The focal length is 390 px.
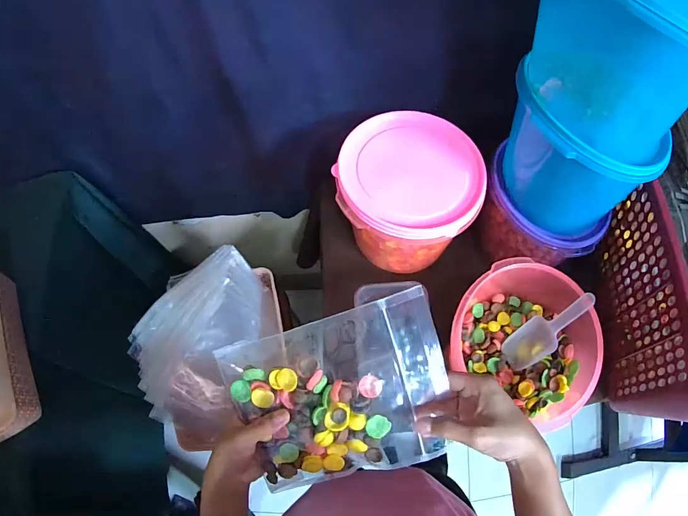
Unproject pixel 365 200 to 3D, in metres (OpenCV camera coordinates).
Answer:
(0.028, -0.074, 0.494)

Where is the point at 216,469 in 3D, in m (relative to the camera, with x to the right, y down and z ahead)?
(-0.116, 0.195, 0.303)

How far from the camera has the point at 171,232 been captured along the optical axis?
94.4cm

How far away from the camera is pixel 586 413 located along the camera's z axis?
108.6cm

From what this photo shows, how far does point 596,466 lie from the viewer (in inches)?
38.21

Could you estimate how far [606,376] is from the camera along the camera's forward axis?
0.55 m

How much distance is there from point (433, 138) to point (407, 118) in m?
0.05

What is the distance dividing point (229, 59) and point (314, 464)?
0.53 meters

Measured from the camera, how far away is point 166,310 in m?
0.62

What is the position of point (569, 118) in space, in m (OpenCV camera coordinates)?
(0.235, -0.146, 0.332)

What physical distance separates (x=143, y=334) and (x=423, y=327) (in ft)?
1.66

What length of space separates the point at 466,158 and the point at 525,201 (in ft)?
0.33

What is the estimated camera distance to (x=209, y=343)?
0.64 meters

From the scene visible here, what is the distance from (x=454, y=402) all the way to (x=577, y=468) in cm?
113.8

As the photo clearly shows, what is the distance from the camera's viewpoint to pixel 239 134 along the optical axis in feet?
2.10

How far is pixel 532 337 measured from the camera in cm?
49.2

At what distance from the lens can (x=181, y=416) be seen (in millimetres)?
626
